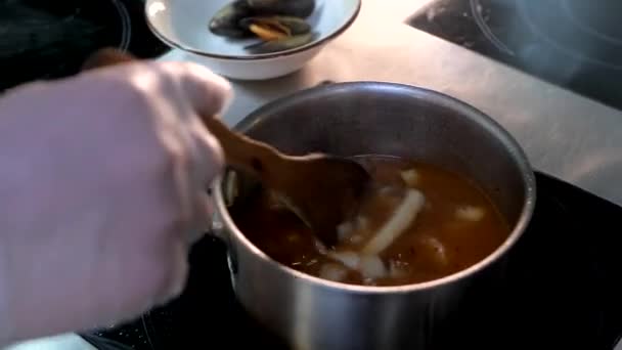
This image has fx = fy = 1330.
Prompt: What depth does the camera see the wooden spoon seen at (283, 172) at in millimeters? Just the number.
Response: 801

